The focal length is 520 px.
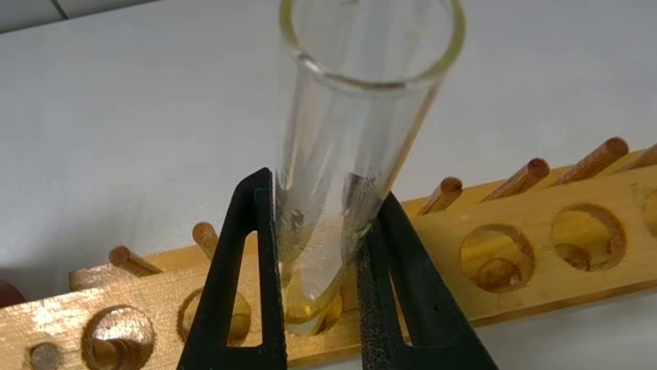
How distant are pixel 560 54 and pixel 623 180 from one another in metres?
0.144

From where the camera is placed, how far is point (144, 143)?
27.3cm

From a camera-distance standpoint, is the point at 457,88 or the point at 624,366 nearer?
the point at 624,366

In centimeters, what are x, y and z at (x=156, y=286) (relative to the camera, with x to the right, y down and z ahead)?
(-5.4, 3.2, 15.6)

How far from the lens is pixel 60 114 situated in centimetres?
27.9

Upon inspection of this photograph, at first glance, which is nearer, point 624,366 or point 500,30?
point 624,366

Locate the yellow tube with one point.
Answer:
[358,121]

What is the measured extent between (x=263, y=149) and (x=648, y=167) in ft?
0.551

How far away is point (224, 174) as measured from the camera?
267mm

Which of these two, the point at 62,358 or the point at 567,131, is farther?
the point at 567,131

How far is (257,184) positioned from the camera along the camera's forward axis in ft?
0.406

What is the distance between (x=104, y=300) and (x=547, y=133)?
23.0cm

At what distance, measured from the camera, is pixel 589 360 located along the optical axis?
242 mm

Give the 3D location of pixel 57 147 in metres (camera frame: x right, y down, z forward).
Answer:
(-0.151, -0.021, 0.271)

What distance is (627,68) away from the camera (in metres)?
0.297

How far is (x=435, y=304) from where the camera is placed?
90mm

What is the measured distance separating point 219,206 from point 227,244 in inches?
6.36

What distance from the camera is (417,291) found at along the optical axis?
9.4 cm
